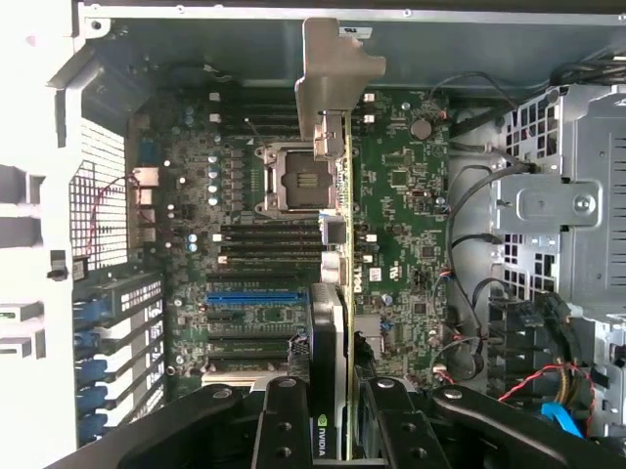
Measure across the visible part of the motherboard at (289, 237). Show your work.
True size: about 29.5 cm
Edge pixels: (146, 246), (443, 229)
Size in pixels = sqrt((443 - 146)^2 + (246 - 229)^2) = 297 px
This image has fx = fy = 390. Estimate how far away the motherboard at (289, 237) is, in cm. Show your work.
Depth = focal length * true size / size in pixels = 390 * 29.5 / 297 = 38.7 cm
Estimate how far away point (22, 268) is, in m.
0.393
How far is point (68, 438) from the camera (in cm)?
23.6
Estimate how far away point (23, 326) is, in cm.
39.1
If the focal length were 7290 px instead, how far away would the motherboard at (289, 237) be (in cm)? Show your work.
Depth = focal length * true size / size in pixels = 7290 * 29.5 / 297 = 724.1 cm
